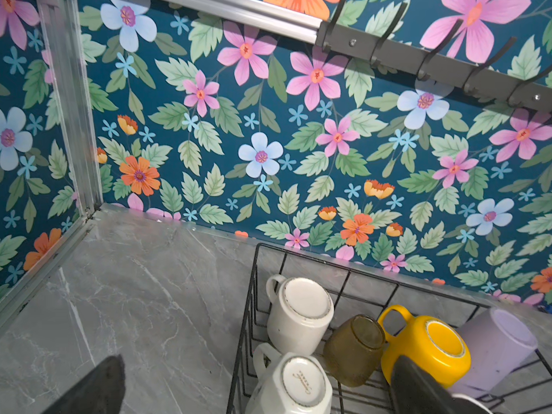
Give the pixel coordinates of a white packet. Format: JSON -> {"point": null}
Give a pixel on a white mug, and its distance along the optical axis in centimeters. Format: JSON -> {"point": [289, 404], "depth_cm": 24.9}
